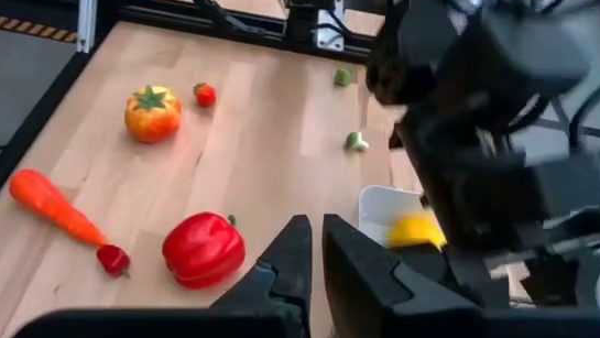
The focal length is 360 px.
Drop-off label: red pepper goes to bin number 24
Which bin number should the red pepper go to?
The red pepper should go to bin number 24.

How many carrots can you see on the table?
There is one carrot on the table.

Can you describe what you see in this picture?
A wooden table holds scattered toy-like fruits and vegetables, with dark gripper fingers in the foreground, a blurry black robot arm on the right and a white container holding something yellow.

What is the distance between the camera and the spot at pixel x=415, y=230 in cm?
44.9 cm

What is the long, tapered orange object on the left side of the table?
A carrot

